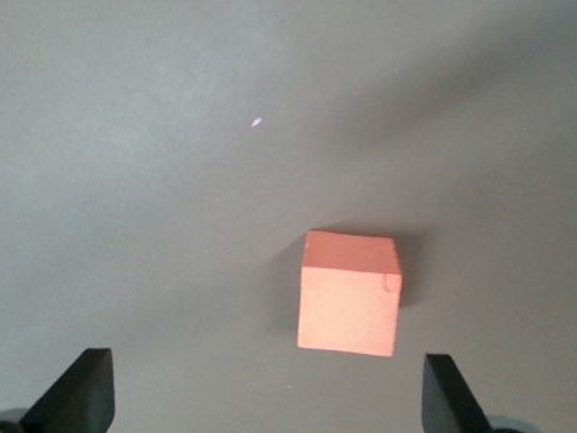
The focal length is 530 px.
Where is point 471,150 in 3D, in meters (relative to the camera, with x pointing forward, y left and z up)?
(0.355, -0.125, 0.045)

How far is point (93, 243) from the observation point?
0.408m

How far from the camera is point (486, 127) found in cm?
34.9

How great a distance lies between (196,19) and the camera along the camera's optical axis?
342 mm

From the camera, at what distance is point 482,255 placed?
381mm

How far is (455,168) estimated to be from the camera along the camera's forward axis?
14.20 inches

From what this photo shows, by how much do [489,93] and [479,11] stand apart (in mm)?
53

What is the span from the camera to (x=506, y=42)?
1.078 feet

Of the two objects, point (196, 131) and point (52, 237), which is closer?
point (196, 131)

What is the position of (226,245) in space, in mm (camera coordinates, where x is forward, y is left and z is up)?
(398, 46, -21)

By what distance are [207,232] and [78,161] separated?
0.107m

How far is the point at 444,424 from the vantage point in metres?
0.129

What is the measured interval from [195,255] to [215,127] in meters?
0.100

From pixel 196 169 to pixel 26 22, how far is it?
0.151 meters

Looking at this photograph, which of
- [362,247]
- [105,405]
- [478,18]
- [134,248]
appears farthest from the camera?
[134,248]

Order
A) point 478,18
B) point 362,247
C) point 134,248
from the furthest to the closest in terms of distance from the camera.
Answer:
point 134,248, point 362,247, point 478,18

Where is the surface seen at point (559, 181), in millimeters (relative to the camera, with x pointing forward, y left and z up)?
(357, -187, 24)

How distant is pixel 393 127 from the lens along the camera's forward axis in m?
0.355

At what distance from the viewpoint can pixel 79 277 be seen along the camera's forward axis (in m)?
0.419

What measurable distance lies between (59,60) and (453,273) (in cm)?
31.9

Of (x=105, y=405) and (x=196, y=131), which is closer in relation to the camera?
(x=105, y=405)

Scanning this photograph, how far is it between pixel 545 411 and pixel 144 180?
1.178 ft

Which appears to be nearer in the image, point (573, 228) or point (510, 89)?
point (510, 89)
